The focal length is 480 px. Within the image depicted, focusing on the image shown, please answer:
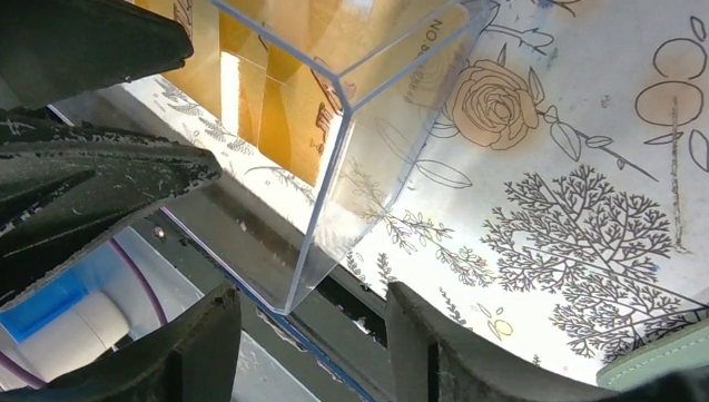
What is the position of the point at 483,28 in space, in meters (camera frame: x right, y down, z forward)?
(0.033, -0.045, 0.132)

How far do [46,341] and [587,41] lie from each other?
0.683m

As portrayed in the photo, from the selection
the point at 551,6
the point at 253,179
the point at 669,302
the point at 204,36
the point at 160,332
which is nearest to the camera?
the point at 160,332

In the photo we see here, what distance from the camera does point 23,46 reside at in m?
0.143

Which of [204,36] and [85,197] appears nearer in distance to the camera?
[85,197]

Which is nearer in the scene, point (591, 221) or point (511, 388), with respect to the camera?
point (511, 388)

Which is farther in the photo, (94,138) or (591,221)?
(591,221)

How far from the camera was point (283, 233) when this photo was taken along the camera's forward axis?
0.254 m

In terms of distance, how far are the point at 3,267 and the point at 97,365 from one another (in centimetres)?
7.3

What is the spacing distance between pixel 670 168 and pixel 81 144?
0.142m

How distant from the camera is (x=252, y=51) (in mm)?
163

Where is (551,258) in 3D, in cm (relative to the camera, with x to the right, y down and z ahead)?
(6.3, 1.9, 15.8)

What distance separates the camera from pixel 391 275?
8.46 inches

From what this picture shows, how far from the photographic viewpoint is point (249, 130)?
7.35 inches

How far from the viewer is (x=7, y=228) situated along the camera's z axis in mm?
113

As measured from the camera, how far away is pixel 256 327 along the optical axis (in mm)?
342

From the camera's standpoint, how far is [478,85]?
5.56 inches

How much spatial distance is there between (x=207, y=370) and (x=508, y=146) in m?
0.103

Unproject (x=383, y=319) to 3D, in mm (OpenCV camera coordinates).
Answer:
(14, 59, 239)

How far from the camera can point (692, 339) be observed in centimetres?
13.4

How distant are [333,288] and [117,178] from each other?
0.492 feet

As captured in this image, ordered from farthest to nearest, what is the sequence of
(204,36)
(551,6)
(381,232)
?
(381,232)
(204,36)
(551,6)

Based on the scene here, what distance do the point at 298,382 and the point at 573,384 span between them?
0.312 m
